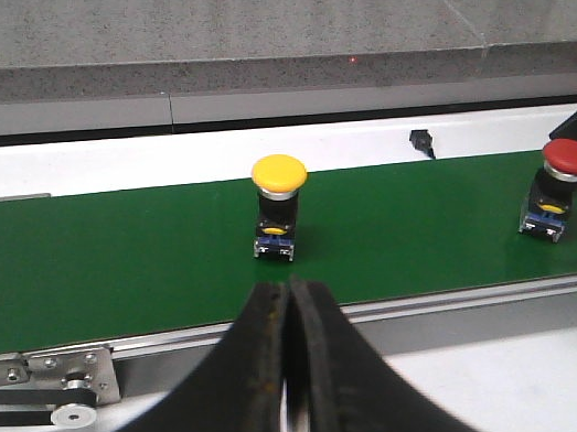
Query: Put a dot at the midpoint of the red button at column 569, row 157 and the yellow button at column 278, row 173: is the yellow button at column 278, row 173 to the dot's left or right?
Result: left
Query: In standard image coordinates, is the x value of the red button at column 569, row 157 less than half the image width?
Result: no
